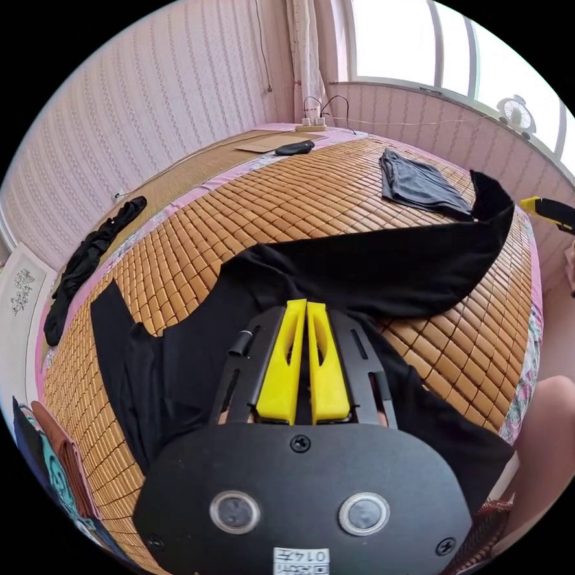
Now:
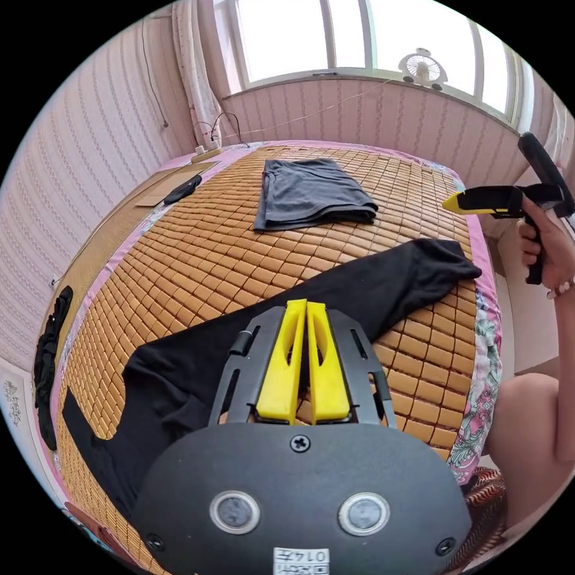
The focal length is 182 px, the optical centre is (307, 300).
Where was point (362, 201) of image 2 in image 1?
[465, 208]
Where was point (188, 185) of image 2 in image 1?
[303, 145]
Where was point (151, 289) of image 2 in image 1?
[274, 208]
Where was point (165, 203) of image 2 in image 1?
[277, 153]
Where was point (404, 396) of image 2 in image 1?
[490, 342]
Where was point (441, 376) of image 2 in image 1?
[509, 340]
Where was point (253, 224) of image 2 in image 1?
[381, 193]
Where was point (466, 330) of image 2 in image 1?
[524, 320]
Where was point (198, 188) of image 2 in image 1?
[313, 151]
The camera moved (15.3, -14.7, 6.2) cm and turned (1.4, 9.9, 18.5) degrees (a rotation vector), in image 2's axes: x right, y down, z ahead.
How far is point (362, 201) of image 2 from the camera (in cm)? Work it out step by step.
Same point in image 1: (465, 208)
Lens distortion: too large to triangulate
Depth: about 37.2 cm
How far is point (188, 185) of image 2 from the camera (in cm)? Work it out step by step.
Same point in image 1: (303, 145)
Lens distortion: too large to triangulate
Depth: about 59.1 cm
